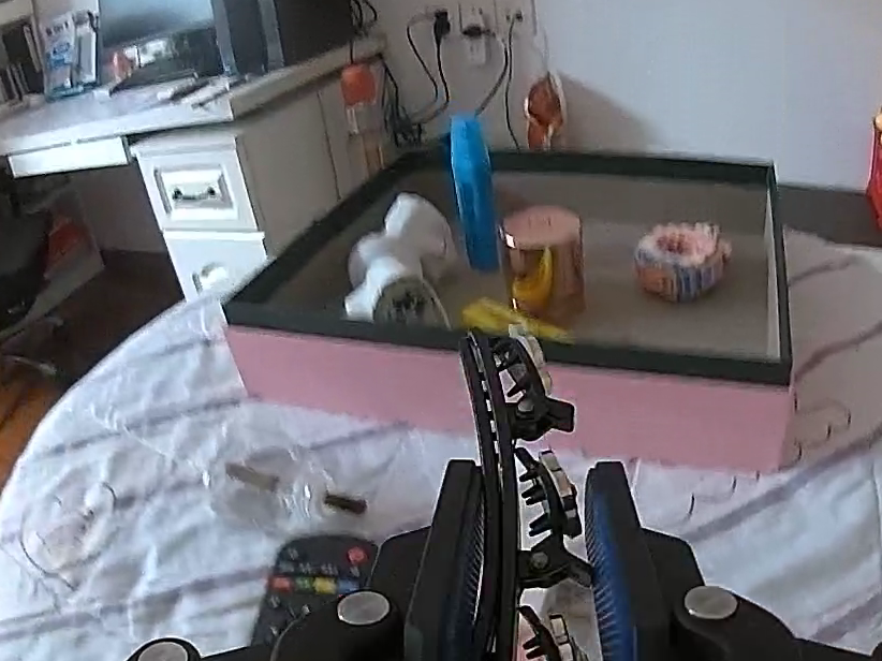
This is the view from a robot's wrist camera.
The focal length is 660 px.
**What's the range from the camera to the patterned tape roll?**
It's roughly 37.8 cm from the lens.

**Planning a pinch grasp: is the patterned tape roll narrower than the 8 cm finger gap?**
Yes.

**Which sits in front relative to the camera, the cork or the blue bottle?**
The cork is closer.

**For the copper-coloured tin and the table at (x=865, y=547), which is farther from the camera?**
The copper-coloured tin lies farther out.

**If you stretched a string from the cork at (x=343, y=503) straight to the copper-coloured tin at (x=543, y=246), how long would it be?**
My estimate is 16.8 cm.

